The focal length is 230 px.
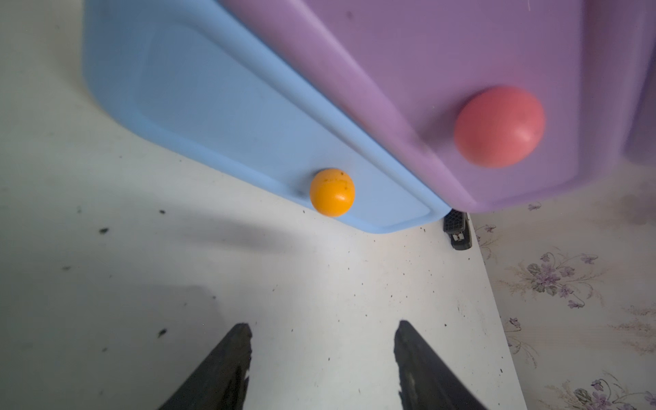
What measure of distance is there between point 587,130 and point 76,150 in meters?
0.192

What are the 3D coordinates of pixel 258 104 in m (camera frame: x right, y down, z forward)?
(-0.023, -0.033, 0.082)

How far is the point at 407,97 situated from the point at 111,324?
0.126 m

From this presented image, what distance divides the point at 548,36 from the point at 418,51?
0.110 ft

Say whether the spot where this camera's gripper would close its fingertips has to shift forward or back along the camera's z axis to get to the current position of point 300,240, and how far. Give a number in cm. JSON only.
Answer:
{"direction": "forward", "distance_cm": 5.5}

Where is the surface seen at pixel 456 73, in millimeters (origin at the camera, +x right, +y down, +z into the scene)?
(41, -37, 71)

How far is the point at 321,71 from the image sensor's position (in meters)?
0.070

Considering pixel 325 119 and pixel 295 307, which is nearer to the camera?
pixel 325 119

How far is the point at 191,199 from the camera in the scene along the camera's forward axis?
0.107 metres

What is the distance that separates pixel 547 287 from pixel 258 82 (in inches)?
29.18

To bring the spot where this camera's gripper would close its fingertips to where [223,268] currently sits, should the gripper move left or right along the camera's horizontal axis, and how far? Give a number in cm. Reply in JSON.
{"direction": "left", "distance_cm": 4.8}

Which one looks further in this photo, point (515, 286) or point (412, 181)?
point (515, 286)

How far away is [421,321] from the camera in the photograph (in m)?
0.241

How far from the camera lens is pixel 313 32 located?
62 mm

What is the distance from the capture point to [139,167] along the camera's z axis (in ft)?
0.315

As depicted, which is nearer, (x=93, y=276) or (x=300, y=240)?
(x=93, y=276)

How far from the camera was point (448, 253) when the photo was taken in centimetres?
37.6

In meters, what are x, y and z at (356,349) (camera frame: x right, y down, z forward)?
(0.023, 0.096, 0.161)

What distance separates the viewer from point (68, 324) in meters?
0.072

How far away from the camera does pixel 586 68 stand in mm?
68

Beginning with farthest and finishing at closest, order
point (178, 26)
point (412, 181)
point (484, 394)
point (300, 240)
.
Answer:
point (484, 394) → point (300, 240) → point (412, 181) → point (178, 26)

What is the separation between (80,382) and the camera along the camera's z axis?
0.233 feet

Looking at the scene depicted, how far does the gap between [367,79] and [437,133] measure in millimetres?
39

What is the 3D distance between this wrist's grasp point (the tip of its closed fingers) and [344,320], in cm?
7.2

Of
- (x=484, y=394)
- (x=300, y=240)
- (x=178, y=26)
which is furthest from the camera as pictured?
(x=484, y=394)

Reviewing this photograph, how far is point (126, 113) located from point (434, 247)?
353 mm

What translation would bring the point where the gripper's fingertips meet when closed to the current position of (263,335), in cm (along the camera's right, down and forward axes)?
(-3.0, 1.3, 2.1)
